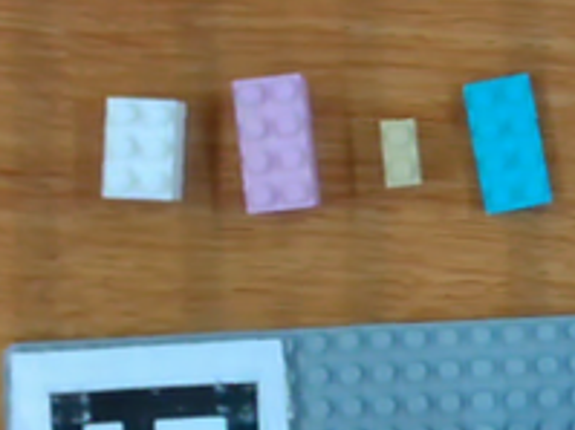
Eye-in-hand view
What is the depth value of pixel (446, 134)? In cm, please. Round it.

Approx. 31 centimeters

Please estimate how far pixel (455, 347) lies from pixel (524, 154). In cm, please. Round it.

Approx. 5 centimeters

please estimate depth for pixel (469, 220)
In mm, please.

Approx. 314 millimeters

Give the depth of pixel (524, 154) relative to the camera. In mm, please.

Approx. 306 millimeters

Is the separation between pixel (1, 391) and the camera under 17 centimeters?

No

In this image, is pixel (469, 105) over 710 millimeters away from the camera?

No

